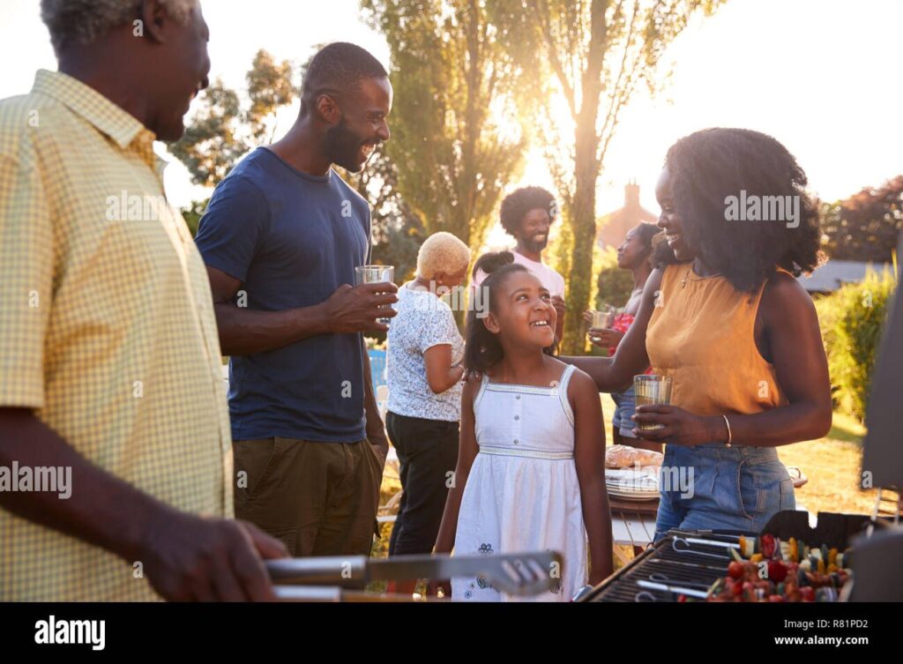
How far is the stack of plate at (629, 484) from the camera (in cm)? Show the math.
Opposite edges: (606, 485), (659, 484)
Physical span ≈ 26.1 cm
Span in the image = √((659 − 606)² + (485 − 484)²) = 53 px
Focal length ≈ 810 px
Depth = focal length × physical span / span in the image = 810 × 26.1 / 53 = 398.9 cm
